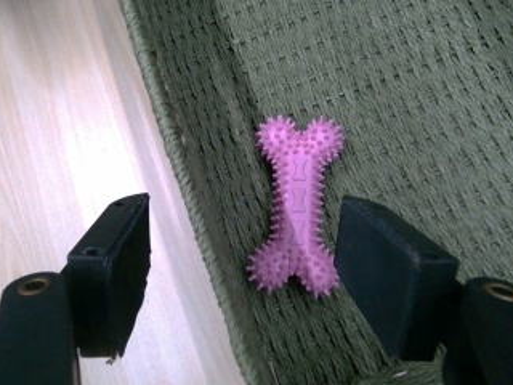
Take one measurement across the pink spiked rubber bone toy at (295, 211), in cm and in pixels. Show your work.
Physical size ≈ 9.4 cm
Edges: (293, 277), (299, 131)
Apparent size = sqrt((299 - 293)^2 + (277 - 131)^2) = 146 px
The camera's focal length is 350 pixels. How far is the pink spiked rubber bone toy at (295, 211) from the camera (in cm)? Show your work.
Distance = focal length * physical size / apparent size = 350 * 9.4 / 146 = 22.5 cm
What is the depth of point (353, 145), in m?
0.253
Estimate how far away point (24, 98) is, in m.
0.310
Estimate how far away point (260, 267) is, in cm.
21.9
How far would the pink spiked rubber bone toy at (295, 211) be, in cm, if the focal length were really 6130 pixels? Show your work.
Distance = focal length * physical size / apparent size = 6130 * 9.4 / 146 = 394.7 cm
